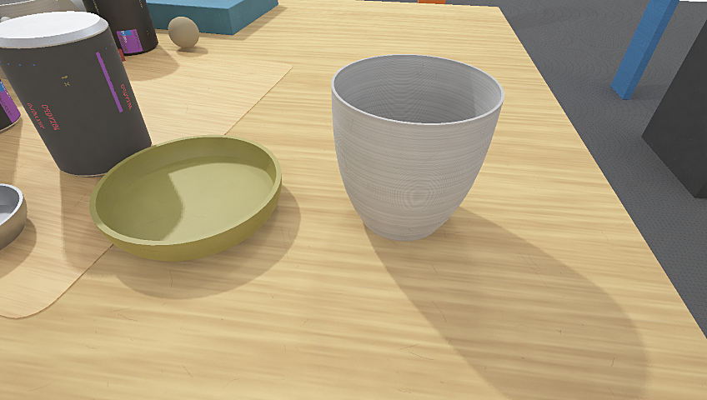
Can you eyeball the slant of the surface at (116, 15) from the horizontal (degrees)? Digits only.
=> 90
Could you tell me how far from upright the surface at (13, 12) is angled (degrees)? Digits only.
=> 0
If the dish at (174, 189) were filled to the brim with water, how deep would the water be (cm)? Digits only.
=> 1.7
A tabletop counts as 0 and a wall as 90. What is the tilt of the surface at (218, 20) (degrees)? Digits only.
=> 90
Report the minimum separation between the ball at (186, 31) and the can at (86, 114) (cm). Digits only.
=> 22.9
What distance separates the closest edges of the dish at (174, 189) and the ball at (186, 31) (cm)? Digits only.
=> 28.6
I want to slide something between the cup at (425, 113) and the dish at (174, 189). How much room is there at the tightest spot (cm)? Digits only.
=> 4.6
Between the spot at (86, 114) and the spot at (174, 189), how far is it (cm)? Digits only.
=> 8.1
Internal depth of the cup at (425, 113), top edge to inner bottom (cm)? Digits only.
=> 9.9
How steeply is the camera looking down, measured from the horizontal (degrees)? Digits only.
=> 40
